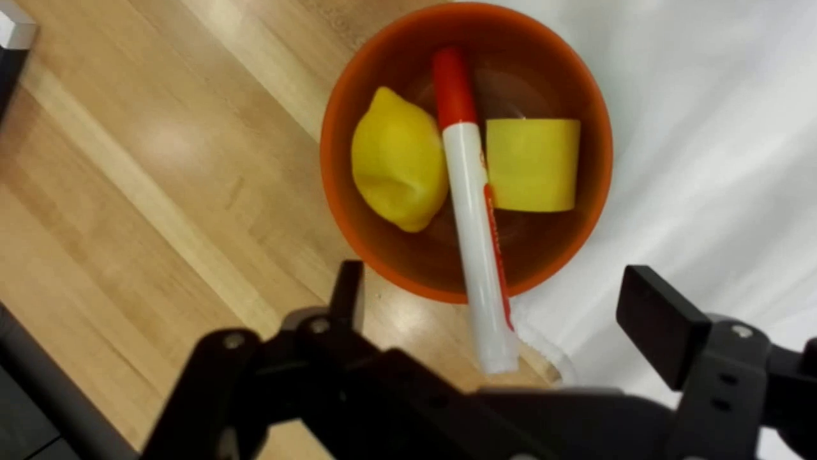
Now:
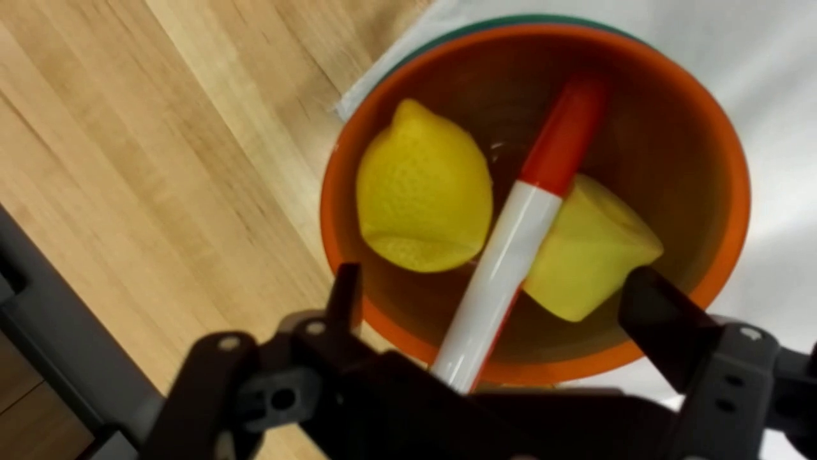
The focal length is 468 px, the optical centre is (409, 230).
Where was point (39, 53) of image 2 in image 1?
[143, 323]
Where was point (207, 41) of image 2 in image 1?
[243, 293]
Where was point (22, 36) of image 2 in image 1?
[132, 314]
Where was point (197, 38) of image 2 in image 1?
[236, 292]
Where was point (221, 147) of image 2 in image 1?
hidden
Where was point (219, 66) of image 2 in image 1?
[252, 306]
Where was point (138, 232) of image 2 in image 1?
hidden
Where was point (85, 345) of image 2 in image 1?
out of view
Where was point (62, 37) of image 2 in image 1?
[156, 310]
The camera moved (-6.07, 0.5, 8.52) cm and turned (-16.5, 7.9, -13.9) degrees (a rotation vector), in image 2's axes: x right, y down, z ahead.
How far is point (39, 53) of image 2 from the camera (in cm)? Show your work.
Same point in image 1: (143, 323)
Lens distortion: small
Without the rotation = (143, 323) rotated by (16.5, -7.9, 13.9) degrees = (49, 109)
Disparity in y = 109 - 53 = 56 px
Pixels from centre = 109 - 230 = -121 px
Depth = (focal length · move down - pixels from centre · move ahead) / disparity = (468 · 0.5 - (-121) · 8.52) / 56 = (234 - (-1030.92)) / 56 = 1264.92 / 56 = 22.6 cm
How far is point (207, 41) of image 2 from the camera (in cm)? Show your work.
Same point in image 1: (243, 293)
Lens distortion: small
Without the rotation = (243, 293) rotated by (16.5, -7.9, 13.9) degrees = (169, 104)
Disparity in y = 104 - 41 = 63 px
Pixels from centre = 104 - 230 = -126 px
Depth = (focal length · move down - pixels from centre · move ahead) / disparity = (468 · 0.5 - (-126) · 8.52) / 63 = (234 - (-1073.52)) / 63 = 1307.52 / 63 = 20.8 cm
